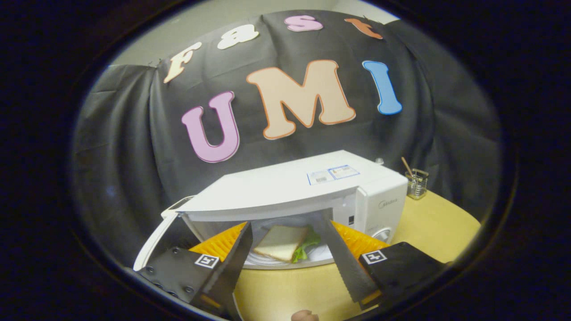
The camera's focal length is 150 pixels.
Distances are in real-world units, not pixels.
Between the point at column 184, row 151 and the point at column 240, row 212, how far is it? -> around 0.521 m
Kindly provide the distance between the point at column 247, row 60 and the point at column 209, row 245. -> around 0.680 m
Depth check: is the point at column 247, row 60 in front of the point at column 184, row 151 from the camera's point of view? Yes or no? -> yes
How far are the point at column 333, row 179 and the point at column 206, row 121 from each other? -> around 0.544 m
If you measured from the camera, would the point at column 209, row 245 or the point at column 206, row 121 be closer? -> the point at column 209, row 245
